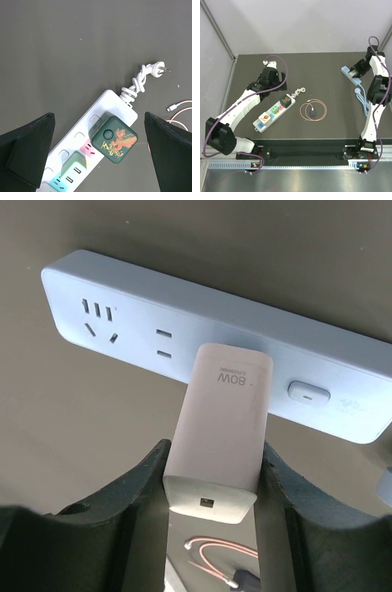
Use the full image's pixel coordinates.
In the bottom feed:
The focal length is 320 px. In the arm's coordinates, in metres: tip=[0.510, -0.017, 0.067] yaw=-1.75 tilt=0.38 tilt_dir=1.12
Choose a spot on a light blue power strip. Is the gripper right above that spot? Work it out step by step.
Light blue power strip: pixel (335, 378)
Spot straight below the gripper: (214, 442)
Offset right in the picture ≈ 0.044 m
Offset up in the picture ≈ 0.031 m
Picture right, in the arm's axes = (cos(yaw), sin(yaw)) = (cos(-1.75), sin(-1.75)) = (-0.178, -0.984)
Picture up, in the arm's axes = (-sin(yaw), cos(yaw)) = (0.984, -0.178)
Move = offset right × picture right + offset up × picture up = 0.044 × (-0.178, -0.984) + 0.031 × (0.984, -0.178) = (0.023, -0.049) m
New position = tip + move = (0.510, -0.017) + (0.023, -0.049) = (0.533, -0.066) m
Distance to move = √(0.023² + (-0.049)²) = 0.054 m
Lined up (within 0.02 m)? 0.054 ≥ 0.02, so no
